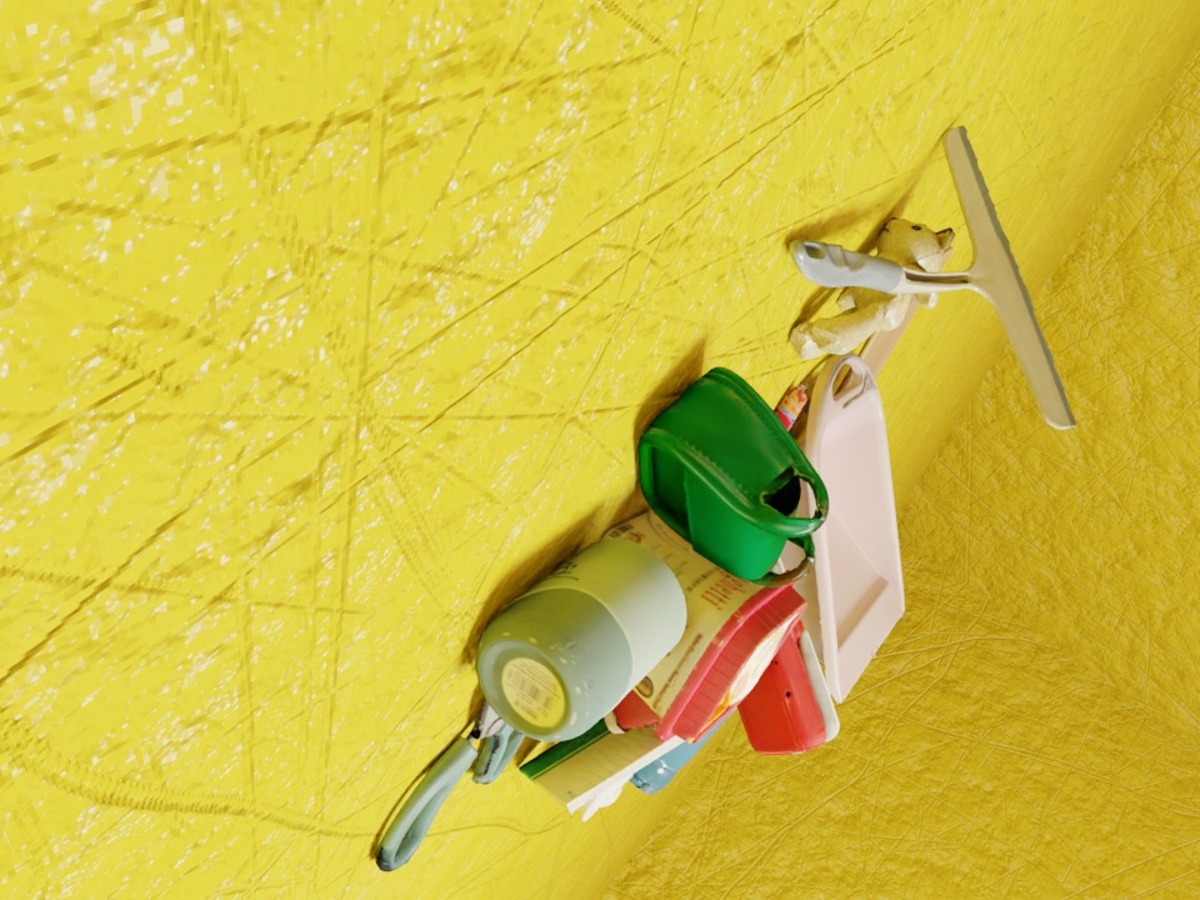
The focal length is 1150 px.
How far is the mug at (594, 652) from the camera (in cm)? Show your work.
Endpoints: (492, 710), (671, 569)
Real size ≈ 13.2 cm
Size in pixels = √((671 − 492)² + (710 − 569)²) = 228 px
Distance = focal length × real size ÷ size in pixels = 1150 × 13.2 ÷ 228 = 66.6 cm
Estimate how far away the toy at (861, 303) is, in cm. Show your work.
Endpoints: (926, 225), (807, 360)
Real size ≈ 13.5 cm
Size in pixels = √((926 − 807)² + (360 − 225)²) = 180 px
Distance = focal length × real size ÷ size in pixels = 1150 × 13.5 ÷ 180 = 86.2 cm
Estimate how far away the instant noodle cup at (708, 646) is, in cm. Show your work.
Endpoints: (658, 518), (660, 740)
Real size ≈ 14.7 cm
Size in pixels = √((660 − 658)² + (740 − 518)²) = 222 px
Distance = focal length × real size ÷ size in pixels = 1150 × 14.7 ÷ 222 = 76.1 cm
